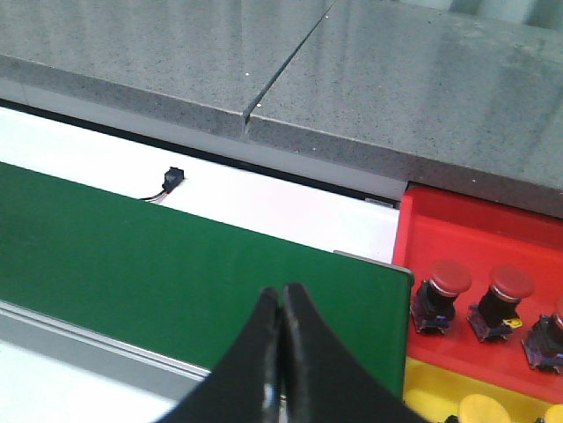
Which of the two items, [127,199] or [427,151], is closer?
[127,199]

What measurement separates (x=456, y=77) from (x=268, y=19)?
0.37 metres

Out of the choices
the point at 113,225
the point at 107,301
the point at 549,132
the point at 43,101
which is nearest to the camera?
the point at 107,301

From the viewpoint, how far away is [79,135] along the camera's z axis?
2.140ft

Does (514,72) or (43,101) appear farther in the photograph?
(514,72)

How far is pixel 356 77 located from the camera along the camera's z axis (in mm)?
678

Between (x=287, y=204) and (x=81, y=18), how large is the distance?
501 millimetres

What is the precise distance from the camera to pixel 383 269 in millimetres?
411

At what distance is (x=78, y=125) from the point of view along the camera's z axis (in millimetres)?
689

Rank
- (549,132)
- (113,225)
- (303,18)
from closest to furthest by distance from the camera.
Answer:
(113,225), (549,132), (303,18)

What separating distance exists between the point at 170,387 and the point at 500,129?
1.690 ft

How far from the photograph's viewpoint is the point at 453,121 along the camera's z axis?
0.59 meters

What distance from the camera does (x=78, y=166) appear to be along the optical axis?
1.959 feet

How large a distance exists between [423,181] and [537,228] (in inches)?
5.97

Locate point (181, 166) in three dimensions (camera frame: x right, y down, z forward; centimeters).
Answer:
(-13.9, -5.0, 62.0)

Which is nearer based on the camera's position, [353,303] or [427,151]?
[353,303]

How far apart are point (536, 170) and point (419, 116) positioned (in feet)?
0.52

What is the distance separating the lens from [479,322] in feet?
1.42

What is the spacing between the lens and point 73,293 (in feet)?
1.19

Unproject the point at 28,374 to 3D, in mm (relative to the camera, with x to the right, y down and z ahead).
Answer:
(-217, 151, 380)

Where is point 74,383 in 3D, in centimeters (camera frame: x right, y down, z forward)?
(-17.7, 15.7, 37.8)

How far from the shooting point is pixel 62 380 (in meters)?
0.38

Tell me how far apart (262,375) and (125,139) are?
0.63m
